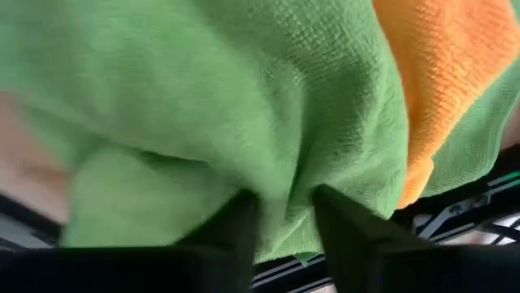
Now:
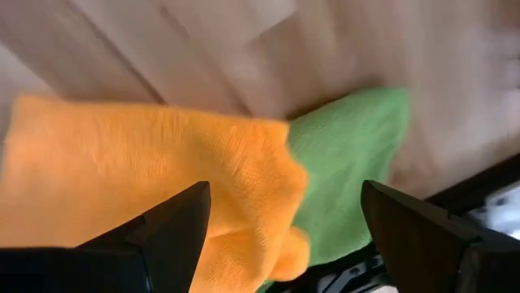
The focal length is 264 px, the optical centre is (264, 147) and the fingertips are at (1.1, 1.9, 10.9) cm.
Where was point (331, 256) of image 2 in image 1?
[436, 189]
